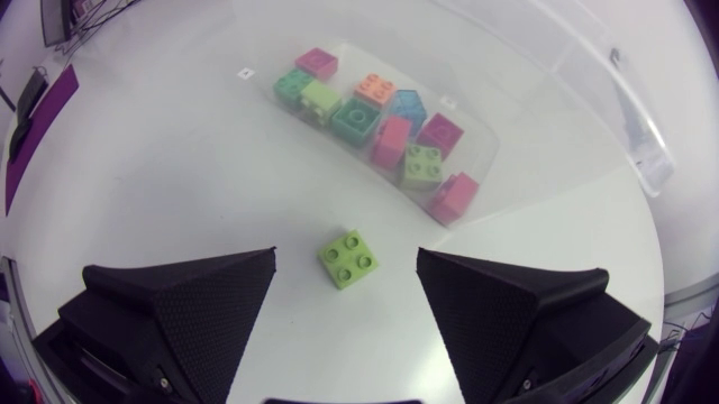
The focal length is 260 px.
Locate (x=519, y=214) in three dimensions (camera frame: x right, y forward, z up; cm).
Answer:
(16.9, 21.3, -2.6)

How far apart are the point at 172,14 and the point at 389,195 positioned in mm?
546

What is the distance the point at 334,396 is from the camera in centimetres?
14.2

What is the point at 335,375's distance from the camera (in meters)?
0.150

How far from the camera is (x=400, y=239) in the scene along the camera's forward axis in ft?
0.644

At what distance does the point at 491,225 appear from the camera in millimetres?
207

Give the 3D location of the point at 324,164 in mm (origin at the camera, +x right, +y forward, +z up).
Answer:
(-21, 216, 21)

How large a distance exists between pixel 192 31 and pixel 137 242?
0.333m

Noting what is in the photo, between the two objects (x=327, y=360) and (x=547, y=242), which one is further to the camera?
(x=547, y=242)

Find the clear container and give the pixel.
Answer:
(629,124)

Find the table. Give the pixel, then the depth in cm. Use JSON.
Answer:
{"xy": [169, 168], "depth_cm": 20.2}

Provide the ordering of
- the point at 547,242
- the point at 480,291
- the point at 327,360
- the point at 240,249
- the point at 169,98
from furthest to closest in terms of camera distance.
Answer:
the point at 169,98 → the point at 547,242 → the point at 240,249 → the point at 327,360 → the point at 480,291

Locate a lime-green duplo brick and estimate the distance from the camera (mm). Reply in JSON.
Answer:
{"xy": [349, 257], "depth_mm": 169}

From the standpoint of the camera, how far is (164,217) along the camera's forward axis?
0.183m

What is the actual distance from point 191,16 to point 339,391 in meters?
0.572

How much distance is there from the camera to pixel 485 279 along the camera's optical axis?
61 mm

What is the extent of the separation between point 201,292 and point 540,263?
273 millimetres

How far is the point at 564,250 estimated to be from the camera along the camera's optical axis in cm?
20.2

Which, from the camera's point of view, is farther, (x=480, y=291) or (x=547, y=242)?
(x=547, y=242)

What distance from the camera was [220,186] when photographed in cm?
20.0
